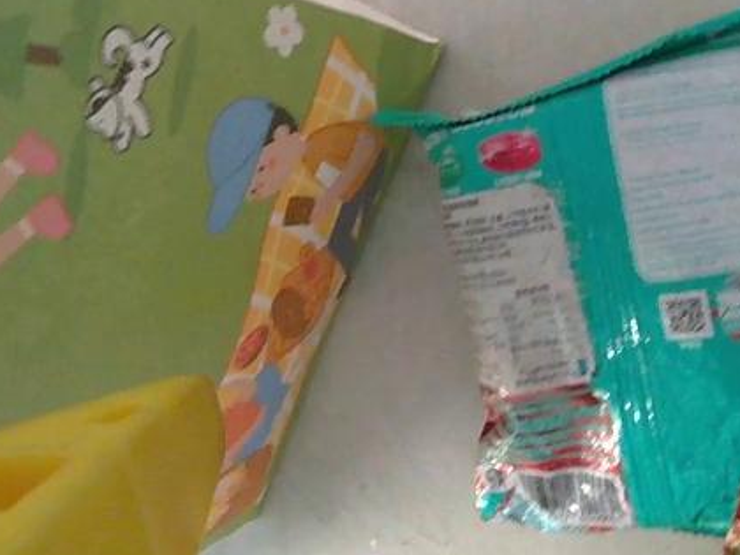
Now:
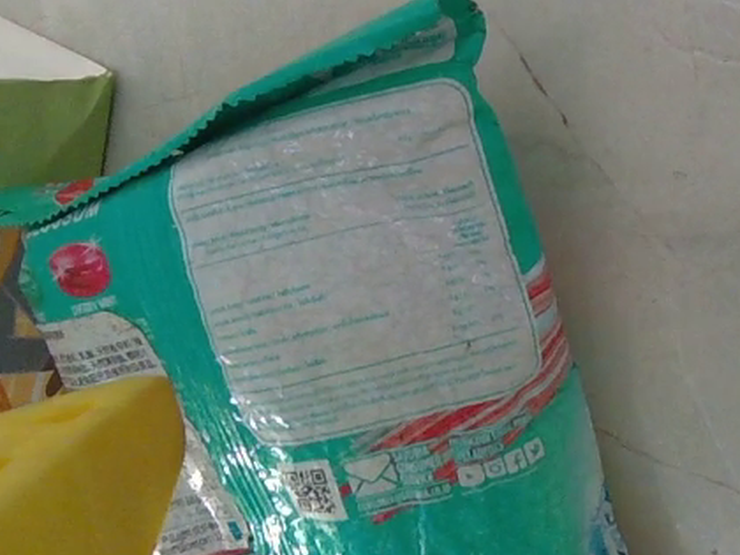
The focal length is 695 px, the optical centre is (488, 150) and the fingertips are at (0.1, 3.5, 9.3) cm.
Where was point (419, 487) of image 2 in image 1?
out of view
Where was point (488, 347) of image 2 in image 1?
out of view
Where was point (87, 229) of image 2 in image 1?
[521, 124]
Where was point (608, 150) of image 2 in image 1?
out of view
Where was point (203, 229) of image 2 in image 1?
[628, 125]
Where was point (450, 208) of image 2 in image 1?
out of view
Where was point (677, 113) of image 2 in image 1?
out of view
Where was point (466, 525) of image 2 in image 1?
out of view
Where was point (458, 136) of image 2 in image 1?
out of view
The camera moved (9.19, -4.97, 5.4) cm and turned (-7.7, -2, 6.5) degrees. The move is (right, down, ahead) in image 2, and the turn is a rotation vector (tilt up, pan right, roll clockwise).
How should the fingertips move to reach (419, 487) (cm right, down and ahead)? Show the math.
Match in image 1: out of view, so can't triangulate
Depth by eye ≈ 12.2 cm
Right of the camera = (x - centre x) · depth / focal length = (419 - 488) · 12.2 / 695 = -1.2 cm
Down from the camera = (y - centre y) · depth / focal length = (487 - 150) · 12.2 / 695 = 5.9 cm
Offset = (right, down, depth) - fingertips = (-1.2, 5.9, 12.2) - (0.1, 3.5, 9.3) = (-1.3, 2.4, 2.9) cm
Between the fingers? no
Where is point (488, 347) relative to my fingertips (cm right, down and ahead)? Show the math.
Match in image 1: out of view, so can't triangulate
Depth by eye ≈ 11.9 cm
Right of the camera = (x - centre x) · depth / focal length = (488 - 488) · 11.9 / 695 = 0.0 cm
Down from the camera = (y - centre y) · depth / focal length = (347 - 150) · 11.9 / 695 = 3.4 cm
Offset = (right, down, depth) - fingertips = (0.0, 3.4, 11.9) - (0.1, 3.5, 9.3) = (-0.1, -0.1, 2.6) cm
Between the fingers? no
